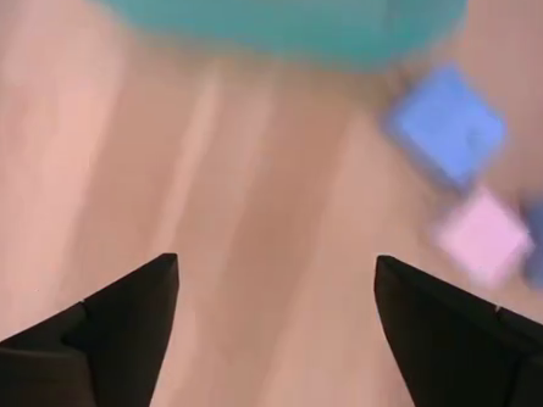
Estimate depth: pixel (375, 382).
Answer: I'd say 251 millimetres.
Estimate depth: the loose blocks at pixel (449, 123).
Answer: I'd say 227 millimetres.
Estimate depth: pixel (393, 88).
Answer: I'd say 252 millimetres.
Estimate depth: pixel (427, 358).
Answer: I'd say 83 millimetres.
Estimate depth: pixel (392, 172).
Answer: I'd say 252 millimetres.
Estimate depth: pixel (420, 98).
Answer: I'd say 225 millimetres.
